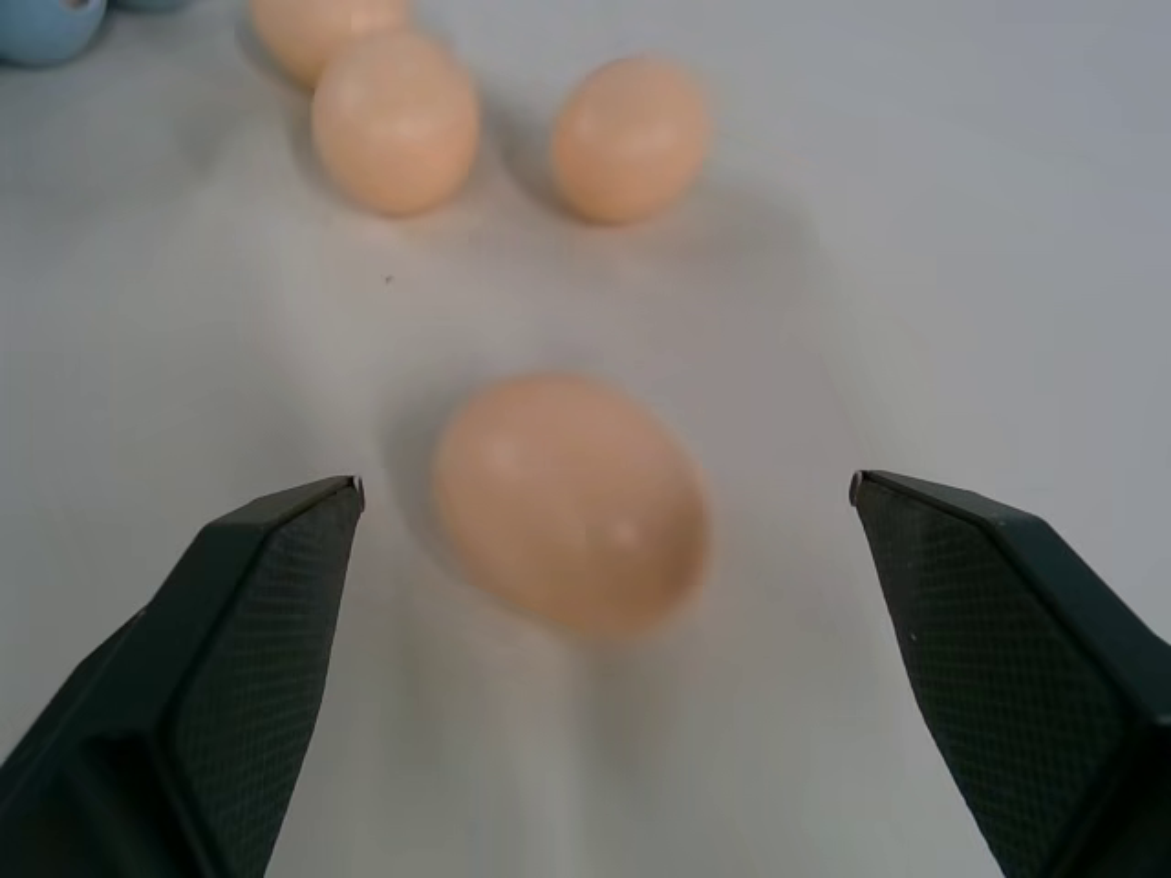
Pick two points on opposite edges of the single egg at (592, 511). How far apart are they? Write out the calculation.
Physical size ≈ 4.6 cm
Edges: (437, 442), (704, 561)
Apparent size = √((704 − 437)² + (561 − 442)²) = 292 px
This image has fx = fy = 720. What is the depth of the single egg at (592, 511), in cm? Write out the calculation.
Distance from the camera = focal length × physical size ÷ apparent size = 720 × 4.6 ÷ 292 = 11.3 cm
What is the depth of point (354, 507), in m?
0.100
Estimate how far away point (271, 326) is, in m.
0.144
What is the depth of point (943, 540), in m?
0.080
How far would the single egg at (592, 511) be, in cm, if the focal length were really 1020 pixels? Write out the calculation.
Distance from the camera = focal length × physical size ÷ apparent size = 1020 × 4.6 ÷ 292 = 16.1 cm
